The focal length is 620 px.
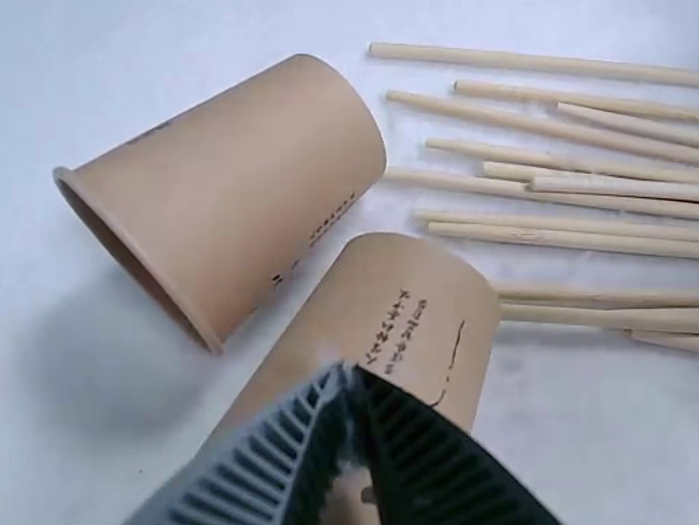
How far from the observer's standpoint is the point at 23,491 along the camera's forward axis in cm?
19.7

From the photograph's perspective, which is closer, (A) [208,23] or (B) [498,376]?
(B) [498,376]

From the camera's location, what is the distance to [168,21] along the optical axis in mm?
260

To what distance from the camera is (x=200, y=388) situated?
0.658ft

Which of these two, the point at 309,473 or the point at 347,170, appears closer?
the point at 309,473

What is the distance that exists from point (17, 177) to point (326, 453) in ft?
0.624

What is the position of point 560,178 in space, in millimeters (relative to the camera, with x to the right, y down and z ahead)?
(71, -28, 207)

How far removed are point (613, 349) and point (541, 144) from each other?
7.5 centimetres

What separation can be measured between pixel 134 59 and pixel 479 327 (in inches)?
7.20

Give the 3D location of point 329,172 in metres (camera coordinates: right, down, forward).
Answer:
(-0.006, -0.026, 0.184)

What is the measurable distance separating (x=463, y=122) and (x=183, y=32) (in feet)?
0.399

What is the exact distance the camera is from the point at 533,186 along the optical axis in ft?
0.681

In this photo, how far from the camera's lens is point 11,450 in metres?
0.202

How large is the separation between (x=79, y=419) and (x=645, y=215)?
195mm

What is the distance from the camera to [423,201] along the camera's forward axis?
0.701 ft

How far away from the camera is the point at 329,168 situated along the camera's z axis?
183mm

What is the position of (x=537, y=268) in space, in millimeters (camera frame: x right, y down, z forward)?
(61, 2, 200)

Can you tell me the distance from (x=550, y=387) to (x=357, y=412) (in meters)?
0.087

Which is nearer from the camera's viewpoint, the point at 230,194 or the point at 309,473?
the point at 309,473

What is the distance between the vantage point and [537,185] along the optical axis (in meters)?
0.207

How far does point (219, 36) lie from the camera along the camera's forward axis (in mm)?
253

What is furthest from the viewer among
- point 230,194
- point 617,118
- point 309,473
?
point 617,118

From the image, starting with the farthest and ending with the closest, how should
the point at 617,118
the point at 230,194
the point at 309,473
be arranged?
the point at 617,118
the point at 230,194
the point at 309,473
